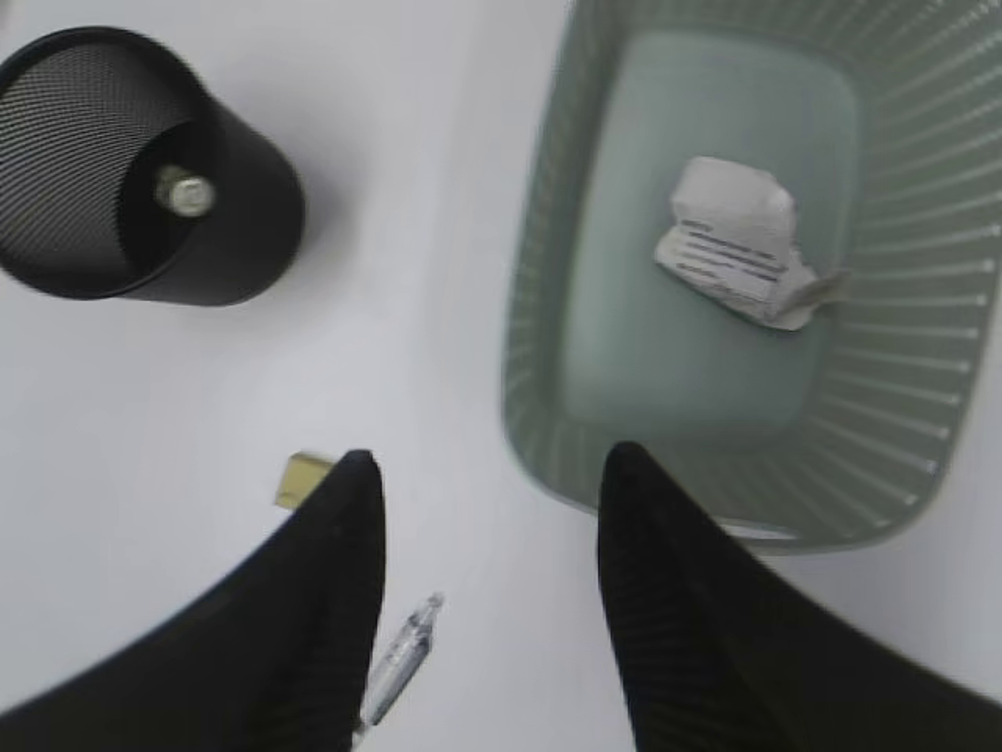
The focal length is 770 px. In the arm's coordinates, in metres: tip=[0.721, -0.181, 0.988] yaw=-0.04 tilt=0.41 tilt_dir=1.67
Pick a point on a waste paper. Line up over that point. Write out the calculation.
Waste paper: pixel (736, 242)
Spot straight below the gripper: (513, 415)
Error right in the picture: about 0.087 m
Error up in the picture: about 0.064 m
Picture right, in the arm's axes = (cos(yaw), sin(yaw)) = (cos(-0.04), sin(-0.04)) = (0.999, -0.040)
Picture up, in the arm's axes = (-sin(yaw), cos(yaw)) = (0.040, 0.999)
Move = error right * picture right + error up * picture up = 0.087 * (0.999, -0.040) + 0.064 * (0.040, 0.999) = (0.089, 0.060) m
Goal = tip + move = (0.721, -0.181) + (0.089, 0.060) = (0.810, -0.121) m
Distance to move = sqrt(0.089^2 + 0.060^2) = 0.107 m
Lined up before moving (within 0.02 m)? 0.107 >= 0.02, so no
